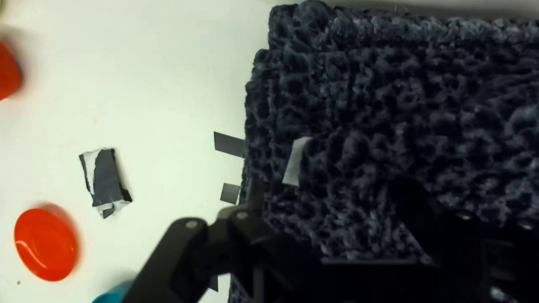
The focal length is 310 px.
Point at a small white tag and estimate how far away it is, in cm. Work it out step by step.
Position in the image: (295, 162)
Endpoints: (290, 185), (302, 137)
Span in pixels = √((302 - 290)² + (185 - 137)²) = 49 px
Actual span ≈ 2.7 cm
Depth = focal length × actual span / span in pixels = 310 × 2.7 / 49 = 17.1 cm
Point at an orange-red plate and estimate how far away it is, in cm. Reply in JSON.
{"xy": [46, 243], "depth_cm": 39.4}
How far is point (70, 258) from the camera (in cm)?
38.8
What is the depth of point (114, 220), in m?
0.366
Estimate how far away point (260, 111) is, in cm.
17.3
